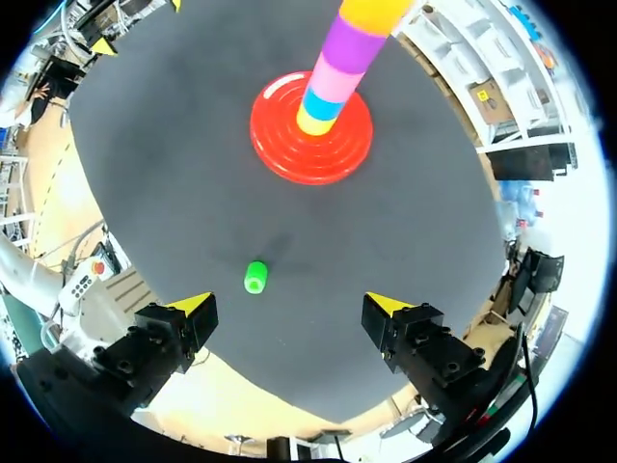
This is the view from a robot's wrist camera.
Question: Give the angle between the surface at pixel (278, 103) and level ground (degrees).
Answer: 2

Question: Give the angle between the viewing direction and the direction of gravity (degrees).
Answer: 11

